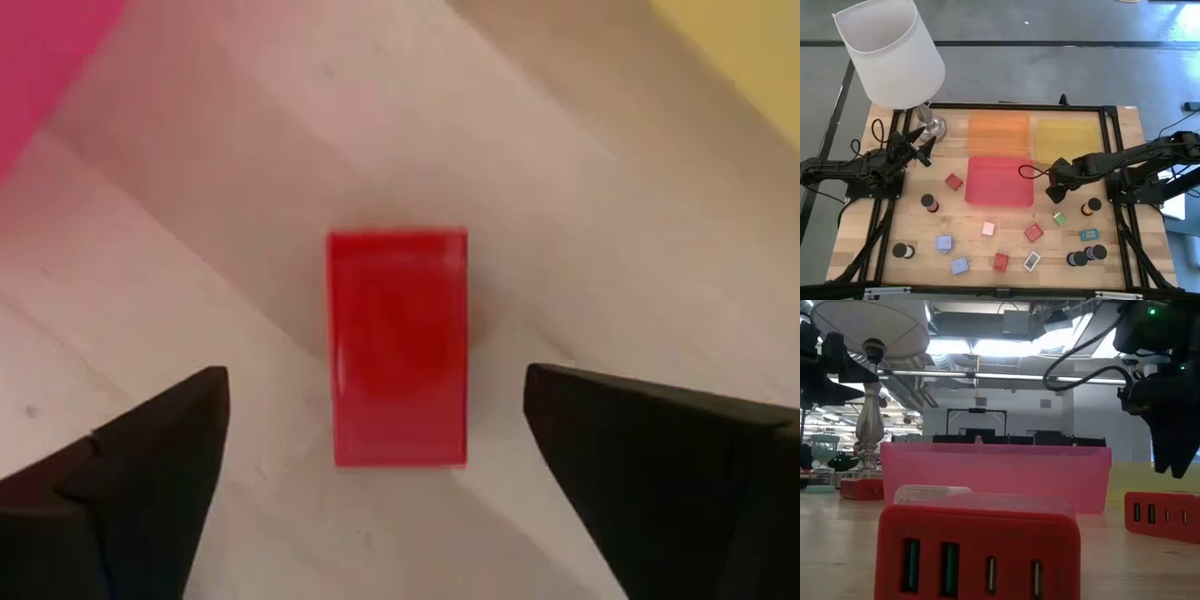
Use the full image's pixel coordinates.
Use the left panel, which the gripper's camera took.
**Question:** Am I right that the small red block at (397, 347) is wider than 3 inches?
**Answer:** Nope.

**Question:** How far from the camera would you say the small red block at (397, 347) is, in inches? A rough figure will do. Say it as you would aloud.
**Answer:** Five inches.

